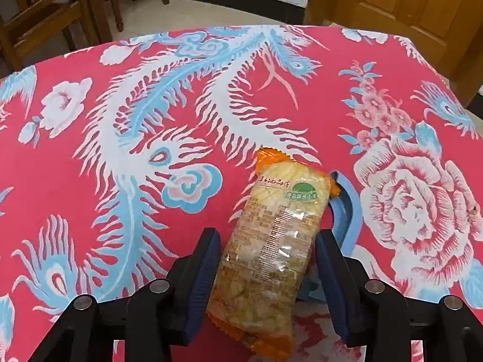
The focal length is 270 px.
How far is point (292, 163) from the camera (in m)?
0.147
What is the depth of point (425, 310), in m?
0.067
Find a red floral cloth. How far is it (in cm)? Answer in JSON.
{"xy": [96, 161], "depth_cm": 15.7}
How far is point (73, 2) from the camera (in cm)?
64.7
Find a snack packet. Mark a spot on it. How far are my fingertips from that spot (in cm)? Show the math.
Where the fingertips would meet: pixel (270, 236), depth ≈ 13.1 cm
Snack packet: pixel (263, 267), depth ≈ 11.4 cm
Forward = object depth - fingertip depth = 11.4 - 13.1 = -1.7 cm
Right of the fingertips ≈ -0.3 cm
Down from the fingertips ≈ 1.0 cm
Total distance = √(forward² + right² + down²) = √((-1.7)² + (-0.3)² + 1.0²) = 2.0 cm
